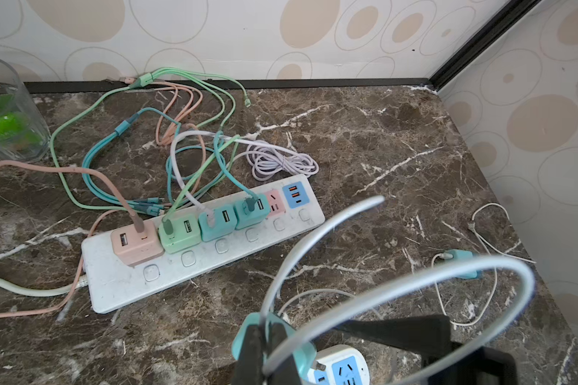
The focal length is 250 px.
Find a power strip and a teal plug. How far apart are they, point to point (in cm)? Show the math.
Power strip: pixel (120, 284), depth ~ 26.7 cm
Teal plug: pixel (223, 221), depth ~ 27.4 cm
Difference across the image ~ 12.7 cm
Depth difference = 27.4 - 26.7 = 0.7 cm
Distance = sqrt(difference across the image**2 + depth difference**2) = sqrt(12.7**2 + 0.7**2) = 12.7 cm
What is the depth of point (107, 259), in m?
0.27
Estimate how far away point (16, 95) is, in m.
0.26
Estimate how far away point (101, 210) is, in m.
0.32
